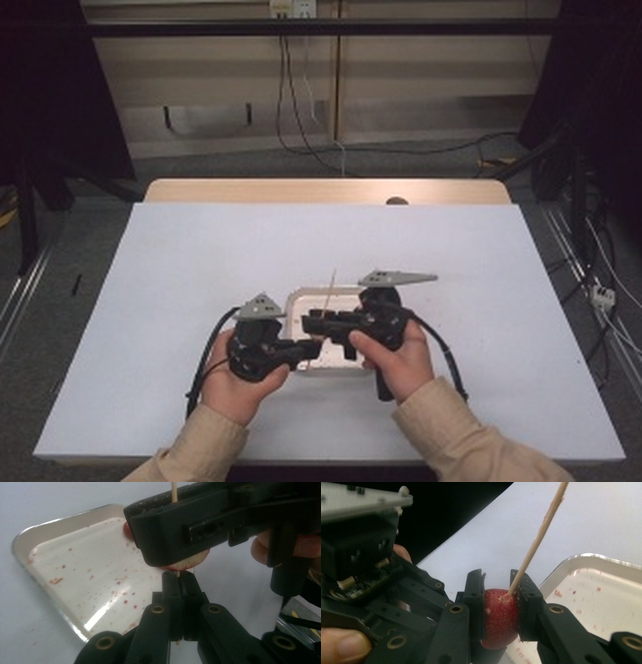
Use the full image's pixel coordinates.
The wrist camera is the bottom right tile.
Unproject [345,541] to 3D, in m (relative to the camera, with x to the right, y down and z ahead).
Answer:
(-0.069, -0.016, 0.082)

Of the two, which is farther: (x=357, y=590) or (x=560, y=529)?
(x=560, y=529)

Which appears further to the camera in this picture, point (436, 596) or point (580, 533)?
point (580, 533)

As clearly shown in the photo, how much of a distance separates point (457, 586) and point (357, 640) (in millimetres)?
214

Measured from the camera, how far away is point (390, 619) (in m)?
0.10

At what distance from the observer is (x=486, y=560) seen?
0.32 metres

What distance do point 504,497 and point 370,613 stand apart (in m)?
0.46

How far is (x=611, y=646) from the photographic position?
0.06 m

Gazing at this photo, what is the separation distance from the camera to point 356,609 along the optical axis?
0.319 ft

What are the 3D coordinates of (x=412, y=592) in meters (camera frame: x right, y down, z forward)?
(-0.052, 0.015, 0.123)

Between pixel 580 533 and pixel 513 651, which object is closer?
pixel 513 651

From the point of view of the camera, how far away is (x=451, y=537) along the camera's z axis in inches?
18.28

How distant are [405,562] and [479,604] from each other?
0.296 ft

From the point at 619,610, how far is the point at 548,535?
158mm

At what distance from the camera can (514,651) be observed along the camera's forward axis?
0.18 meters

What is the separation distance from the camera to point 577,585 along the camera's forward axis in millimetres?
192

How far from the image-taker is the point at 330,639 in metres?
0.09
